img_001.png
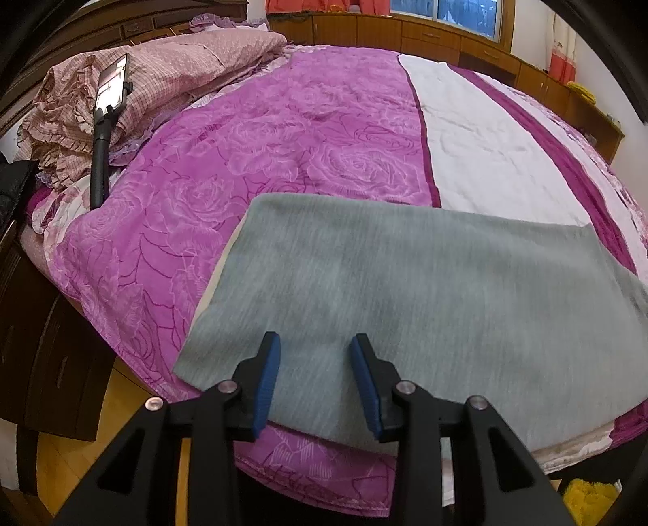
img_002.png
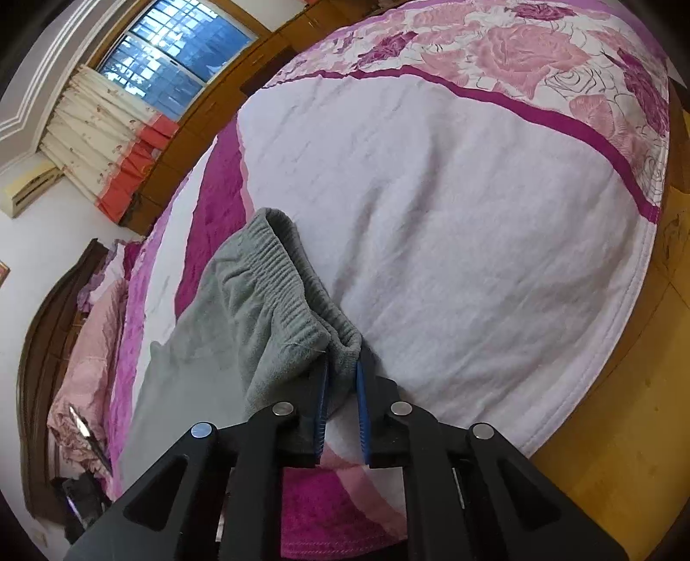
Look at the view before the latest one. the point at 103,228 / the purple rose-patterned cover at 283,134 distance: 220mm
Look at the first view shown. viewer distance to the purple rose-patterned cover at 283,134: 255mm
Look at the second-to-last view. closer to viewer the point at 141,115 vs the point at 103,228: the point at 103,228
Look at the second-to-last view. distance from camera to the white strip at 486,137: 274mm
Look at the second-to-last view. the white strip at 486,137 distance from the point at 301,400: 428mm
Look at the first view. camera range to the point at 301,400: 105mm
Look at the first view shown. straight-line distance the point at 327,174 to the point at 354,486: 218mm
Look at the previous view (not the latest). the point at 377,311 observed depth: 126mm
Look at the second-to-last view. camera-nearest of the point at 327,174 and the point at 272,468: the point at 272,468
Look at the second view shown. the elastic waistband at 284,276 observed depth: 136mm
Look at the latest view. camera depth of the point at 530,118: 97mm
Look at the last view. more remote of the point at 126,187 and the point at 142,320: the point at 126,187
